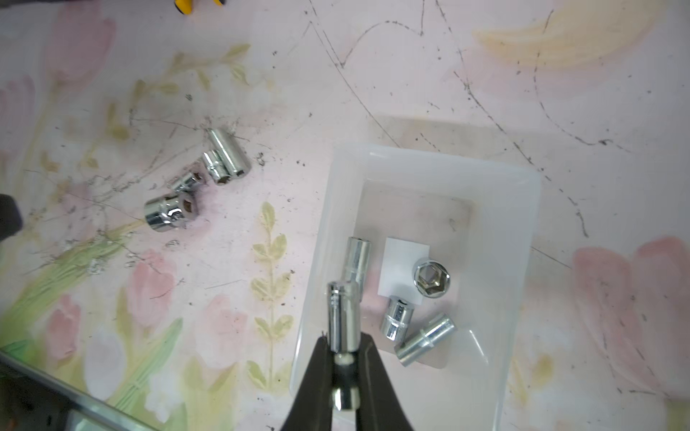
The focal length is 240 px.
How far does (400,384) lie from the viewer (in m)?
0.196

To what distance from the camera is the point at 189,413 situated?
0.236m

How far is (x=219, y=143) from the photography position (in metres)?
0.231

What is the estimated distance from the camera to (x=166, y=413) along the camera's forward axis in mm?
242

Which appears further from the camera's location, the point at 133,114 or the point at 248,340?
the point at 133,114

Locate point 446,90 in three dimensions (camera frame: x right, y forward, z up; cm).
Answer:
(8.9, 20.3, 9.4)

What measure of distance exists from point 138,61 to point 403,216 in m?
0.340

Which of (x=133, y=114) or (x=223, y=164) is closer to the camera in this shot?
(x=223, y=164)

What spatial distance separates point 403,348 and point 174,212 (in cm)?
22.7

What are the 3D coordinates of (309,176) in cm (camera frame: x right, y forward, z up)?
(-2.9, 22.5, 3.0)

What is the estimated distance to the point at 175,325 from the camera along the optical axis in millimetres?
246

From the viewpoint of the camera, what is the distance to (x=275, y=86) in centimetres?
23.9

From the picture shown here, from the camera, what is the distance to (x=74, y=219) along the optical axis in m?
0.285

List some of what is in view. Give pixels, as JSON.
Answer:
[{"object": "clear plastic storage box", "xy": [523, 223]}]

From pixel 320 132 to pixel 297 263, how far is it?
0.378ft

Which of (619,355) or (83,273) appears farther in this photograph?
(83,273)

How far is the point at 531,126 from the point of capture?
18.8 cm

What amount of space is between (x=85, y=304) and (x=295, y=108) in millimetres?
313
